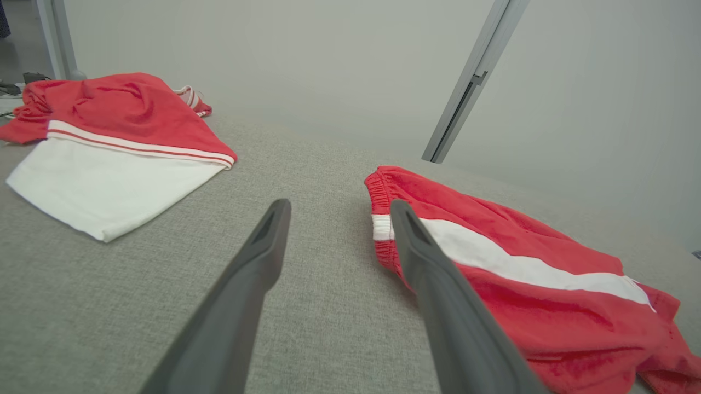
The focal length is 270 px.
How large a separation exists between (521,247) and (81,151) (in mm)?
404

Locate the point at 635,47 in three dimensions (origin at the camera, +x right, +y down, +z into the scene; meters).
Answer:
(0.667, -0.335, 0.579)

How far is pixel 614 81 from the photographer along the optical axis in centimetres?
62.4

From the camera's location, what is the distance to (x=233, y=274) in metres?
0.070

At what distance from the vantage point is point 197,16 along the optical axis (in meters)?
0.602

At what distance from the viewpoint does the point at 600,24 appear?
563 mm

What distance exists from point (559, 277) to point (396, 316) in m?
0.151

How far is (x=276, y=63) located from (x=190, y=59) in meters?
0.217

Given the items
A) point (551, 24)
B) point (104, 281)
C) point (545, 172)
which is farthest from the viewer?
point (545, 172)

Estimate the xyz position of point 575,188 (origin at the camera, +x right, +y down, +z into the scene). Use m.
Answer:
(0.686, -0.005, 0.790)

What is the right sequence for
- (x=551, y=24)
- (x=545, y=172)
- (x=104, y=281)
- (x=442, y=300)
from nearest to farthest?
(x=442, y=300)
(x=104, y=281)
(x=551, y=24)
(x=545, y=172)

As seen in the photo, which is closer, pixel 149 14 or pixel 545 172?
pixel 149 14

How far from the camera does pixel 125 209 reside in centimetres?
20.5

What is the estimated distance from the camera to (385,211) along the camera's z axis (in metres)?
0.214

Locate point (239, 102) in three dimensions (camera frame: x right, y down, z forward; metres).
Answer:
(-0.292, -0.233, 0.709)

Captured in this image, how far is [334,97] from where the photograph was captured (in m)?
0.688

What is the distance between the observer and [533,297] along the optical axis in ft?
0.635

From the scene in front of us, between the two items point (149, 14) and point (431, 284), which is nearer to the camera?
point (431, 284)

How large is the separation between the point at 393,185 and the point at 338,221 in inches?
2.51

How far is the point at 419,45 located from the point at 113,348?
69.8 cm

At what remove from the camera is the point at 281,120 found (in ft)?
2.396

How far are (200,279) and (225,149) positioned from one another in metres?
0.161

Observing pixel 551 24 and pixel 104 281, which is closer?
pixel 104 281
